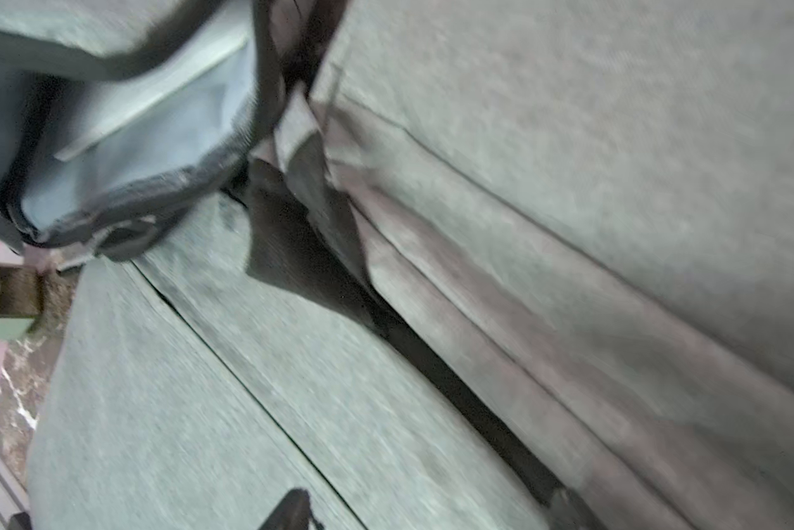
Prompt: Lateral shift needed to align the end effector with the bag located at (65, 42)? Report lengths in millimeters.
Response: Probably 124 mm to the left.

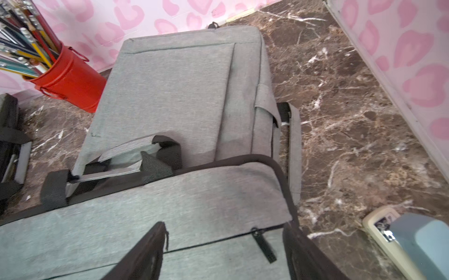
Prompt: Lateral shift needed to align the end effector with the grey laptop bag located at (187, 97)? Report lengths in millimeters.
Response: Probably 59 mm to the left.

